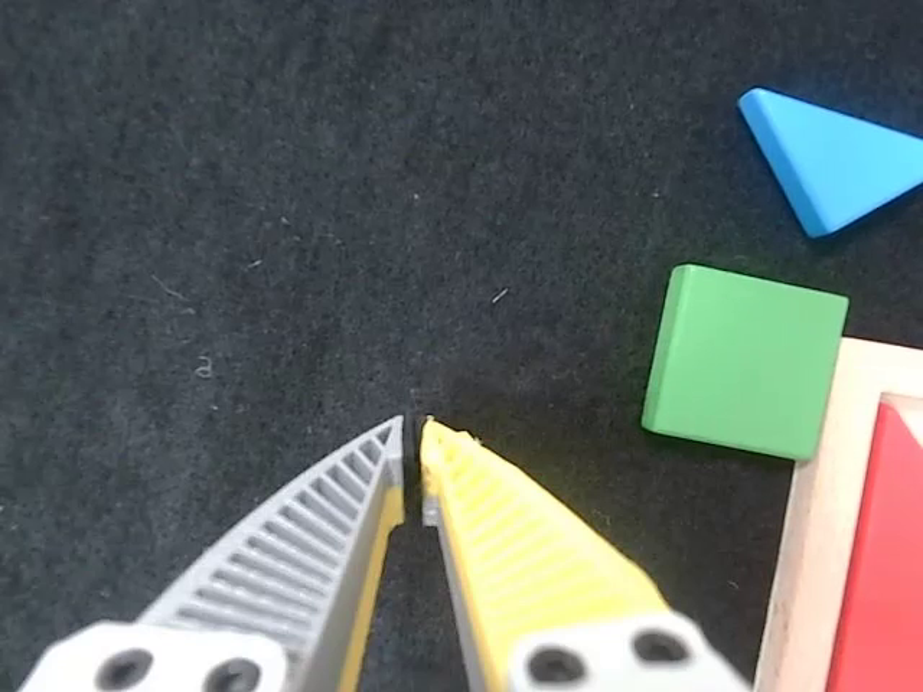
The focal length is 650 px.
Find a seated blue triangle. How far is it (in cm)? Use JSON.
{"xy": [841, 166], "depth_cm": 13.8}
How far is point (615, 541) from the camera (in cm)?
14.5
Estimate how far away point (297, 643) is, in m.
0.08
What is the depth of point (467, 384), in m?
0.14
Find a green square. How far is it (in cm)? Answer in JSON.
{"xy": [744, 356], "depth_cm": 13.6}
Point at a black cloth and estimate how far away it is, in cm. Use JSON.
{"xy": [372, 209], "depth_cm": 14.3}
